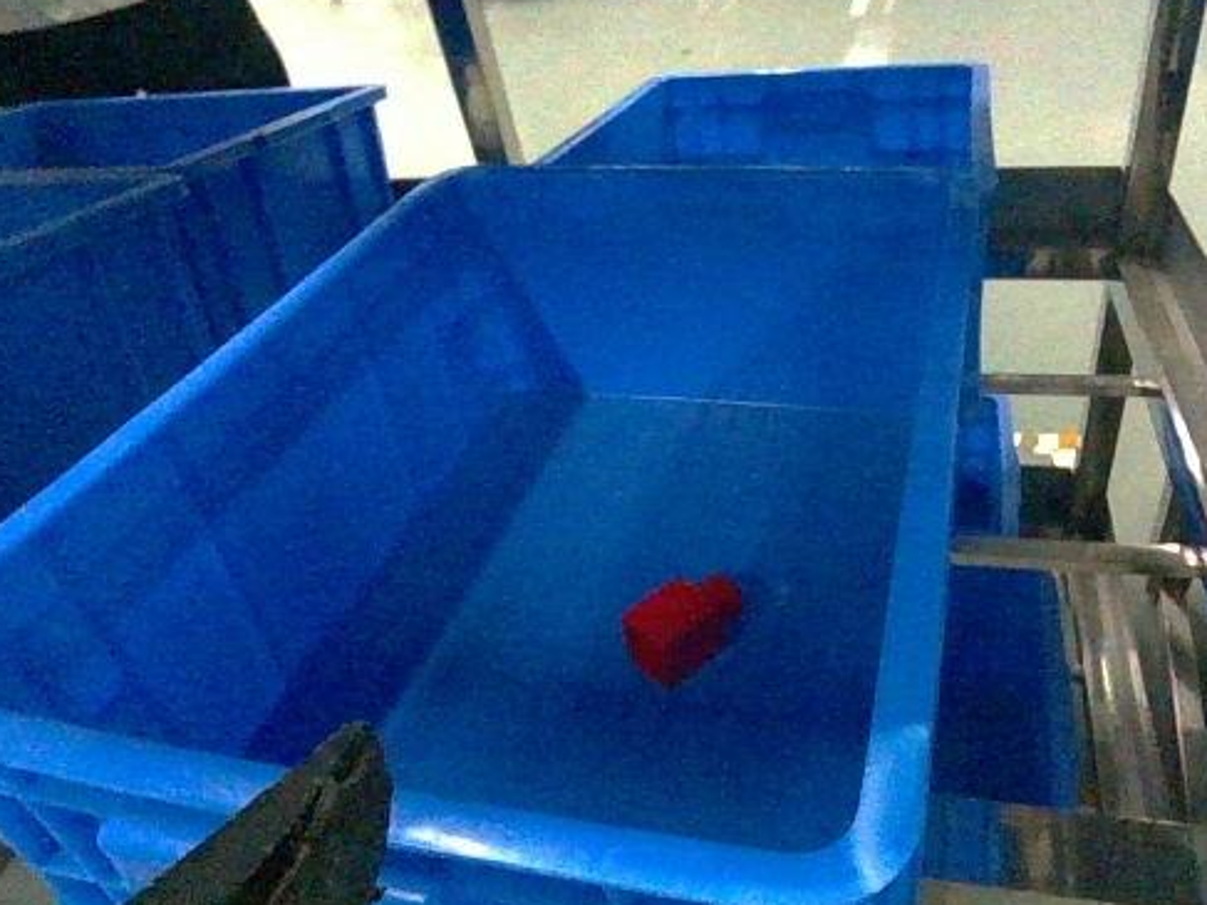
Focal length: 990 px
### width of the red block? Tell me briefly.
It measures about 0.042 m.

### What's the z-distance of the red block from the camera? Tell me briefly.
0.469 m.

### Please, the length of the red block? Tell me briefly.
Around 0.061 m, longest side.

